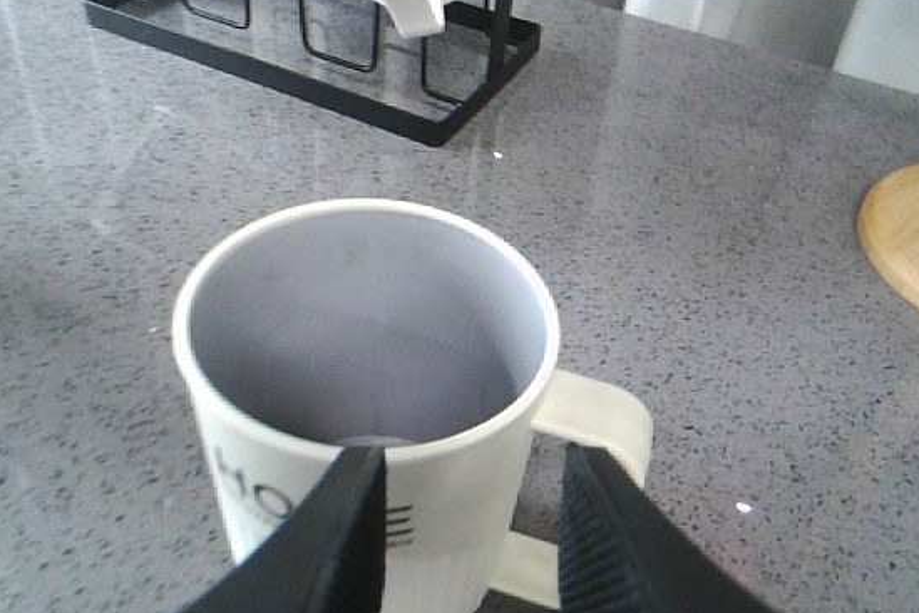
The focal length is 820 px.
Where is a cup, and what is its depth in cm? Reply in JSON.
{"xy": [367, 322], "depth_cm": 23.1}
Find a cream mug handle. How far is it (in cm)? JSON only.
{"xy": [586, 411], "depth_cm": 18.1}
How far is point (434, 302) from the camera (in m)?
0.22
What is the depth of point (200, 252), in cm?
31.9
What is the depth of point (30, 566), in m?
0.23
